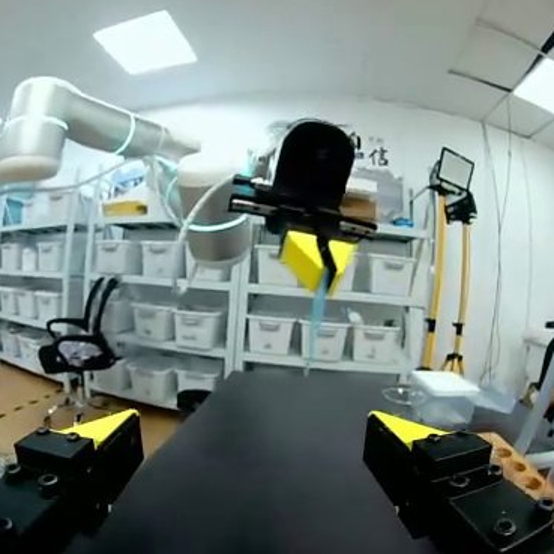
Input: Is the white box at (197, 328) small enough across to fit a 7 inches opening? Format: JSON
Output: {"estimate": false}
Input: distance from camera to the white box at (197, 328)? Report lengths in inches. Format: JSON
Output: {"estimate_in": 75.3}
